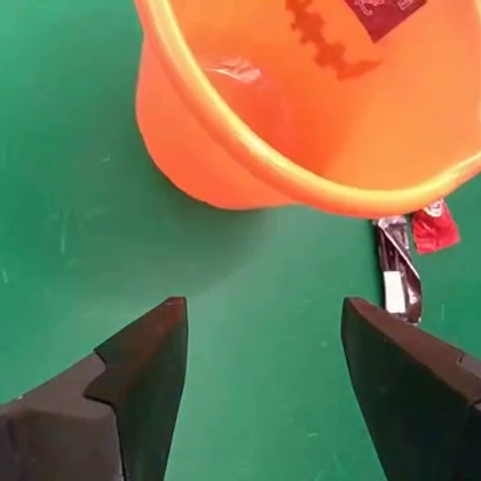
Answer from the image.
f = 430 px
Question: Vector, fingertips to the dark bar-shaped wrapper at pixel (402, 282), camera axes x right, y down, z forward, cm.
Answer: (11.3, 0.8, 20.2)

